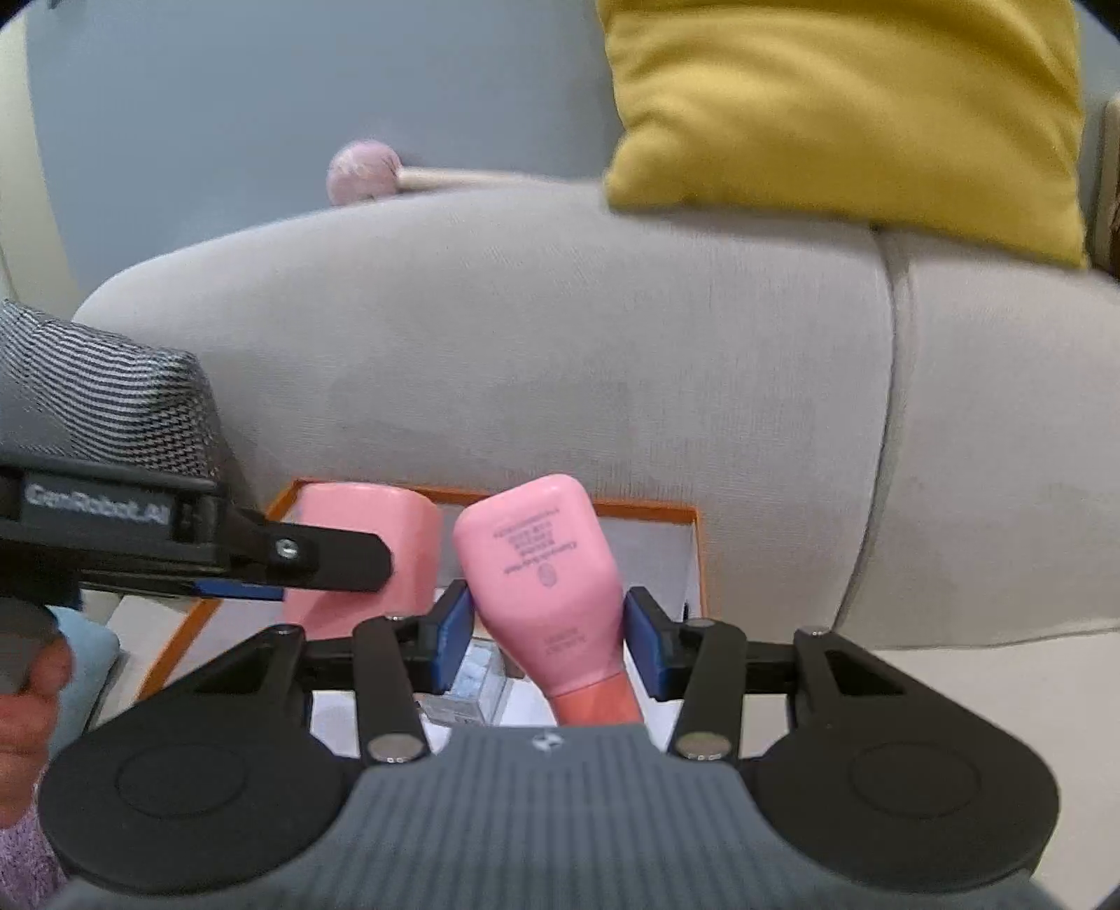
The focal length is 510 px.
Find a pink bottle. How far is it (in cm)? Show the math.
Position in the image: (540, 575)
Edges: (492, 636), (622, 588)
Size in pixels = √((622 − 492)² + (636 − 588)²) = 139 px
Physical size ≈ 3.6 cm
Depth = focal length × physical size / size in pixels = 510 × 3.6 / 139 = 13.2 cm
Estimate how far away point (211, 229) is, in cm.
44.6
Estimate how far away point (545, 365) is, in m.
0.299
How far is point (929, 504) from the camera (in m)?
0.258
